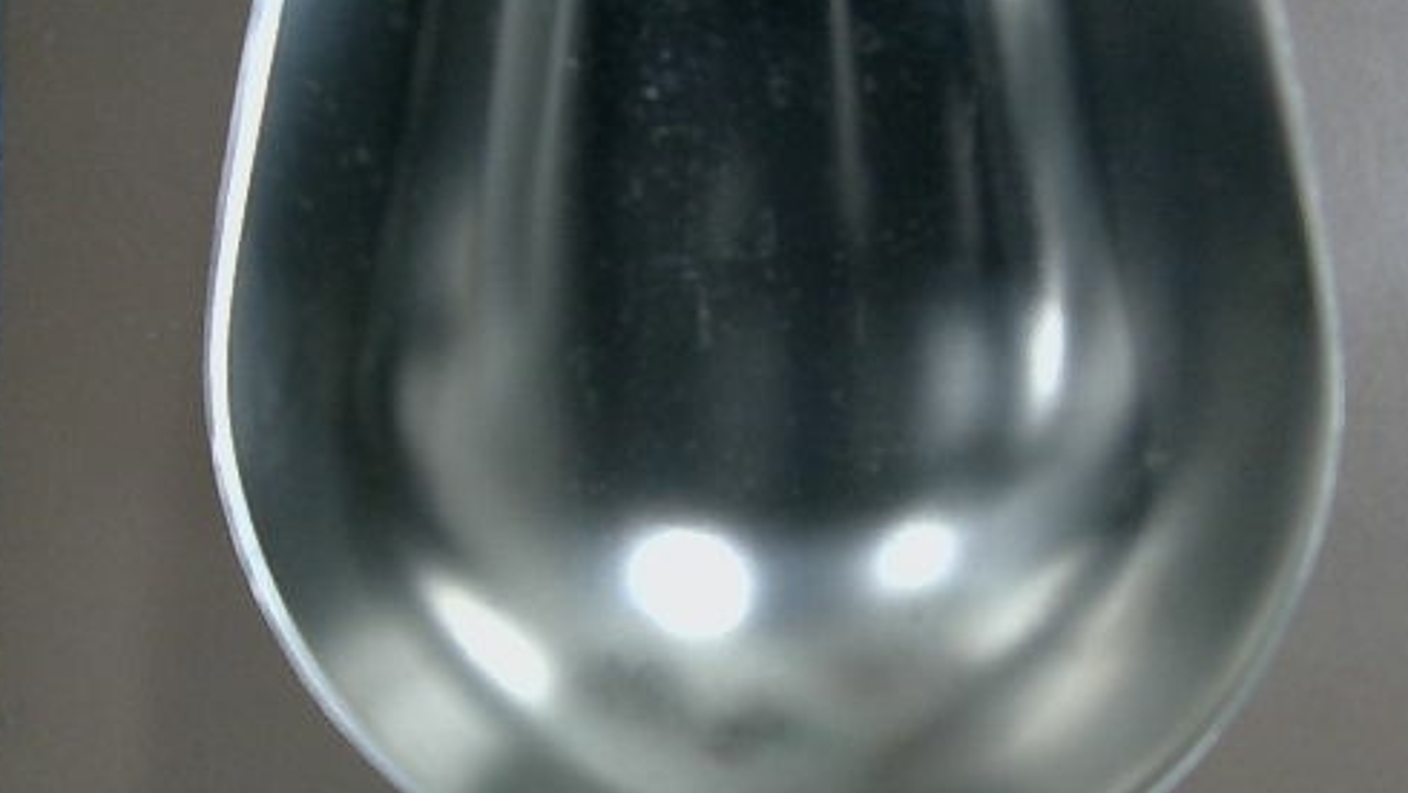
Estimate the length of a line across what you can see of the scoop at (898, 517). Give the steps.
Actual size ≈ 12.4 cm
Opposite edges: (231, 517), (1320, 517)
Size in the image = 1320 − 231 = 1089 px
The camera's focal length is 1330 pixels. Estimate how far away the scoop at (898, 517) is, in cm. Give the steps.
Distance = focal length × actual size ÷ size in the image = 1330 × 12.4 ÷ 1089 = 15.1 cm
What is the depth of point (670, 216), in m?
0.152
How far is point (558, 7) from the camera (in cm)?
15.6
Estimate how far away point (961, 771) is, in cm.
13.4
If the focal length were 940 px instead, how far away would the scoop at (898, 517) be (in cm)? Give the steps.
Distance = focal length × actual size ÷ size in the image = 940 × 12.4 ÷ 1089 = 10.7 cm
